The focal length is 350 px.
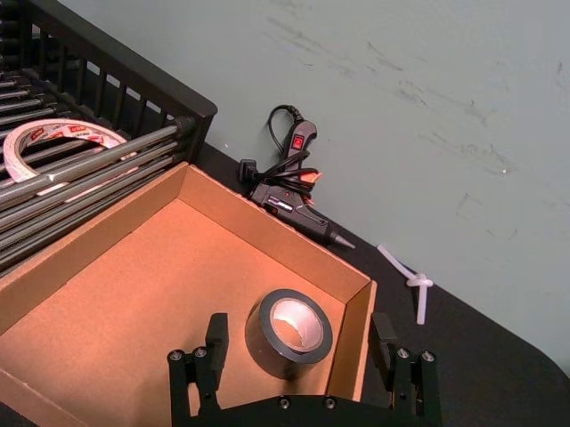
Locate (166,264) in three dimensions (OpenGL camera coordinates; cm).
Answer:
(-9.4, -3.6, -27.2)

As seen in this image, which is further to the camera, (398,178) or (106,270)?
(398,178)

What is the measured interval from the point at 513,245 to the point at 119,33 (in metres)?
0.50

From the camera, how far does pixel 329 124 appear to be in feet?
1.22

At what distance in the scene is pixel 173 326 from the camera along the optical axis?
0.782ft

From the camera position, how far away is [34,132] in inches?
11.08

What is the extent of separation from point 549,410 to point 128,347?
404 mm

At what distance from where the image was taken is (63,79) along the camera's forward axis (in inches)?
13.05

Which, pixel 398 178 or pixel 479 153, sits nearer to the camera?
pixel 479 153

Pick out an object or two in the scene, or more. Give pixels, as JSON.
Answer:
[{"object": "silver tape", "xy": [288, 332]}]

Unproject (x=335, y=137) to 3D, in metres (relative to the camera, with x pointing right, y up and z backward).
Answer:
(0.051, 0.087, -0.375)

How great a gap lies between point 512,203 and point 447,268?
101 mm

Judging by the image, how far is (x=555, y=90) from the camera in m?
0.29

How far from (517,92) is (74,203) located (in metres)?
0.36

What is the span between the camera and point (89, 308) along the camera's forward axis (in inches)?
8.73

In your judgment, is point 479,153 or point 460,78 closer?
point 460,78

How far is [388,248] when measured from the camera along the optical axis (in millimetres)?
419

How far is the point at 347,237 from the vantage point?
0.41 meters
